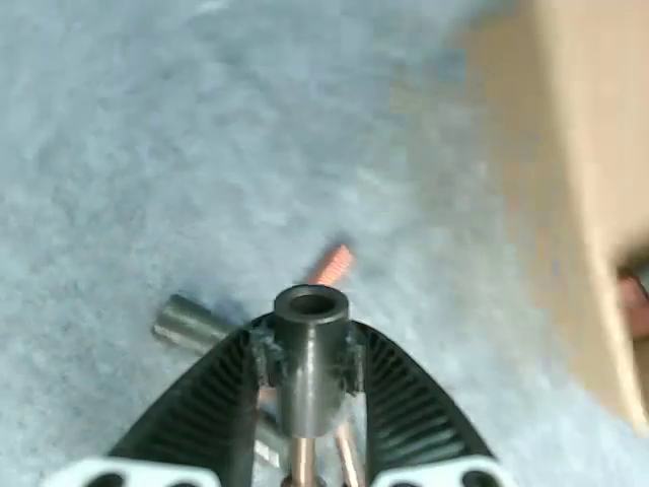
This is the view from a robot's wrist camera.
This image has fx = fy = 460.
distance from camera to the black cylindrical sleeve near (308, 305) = 0.117 m
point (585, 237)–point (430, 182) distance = 0.058 m
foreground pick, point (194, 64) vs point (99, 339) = point (194, 64)
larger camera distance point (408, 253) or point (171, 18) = point (408, 253)
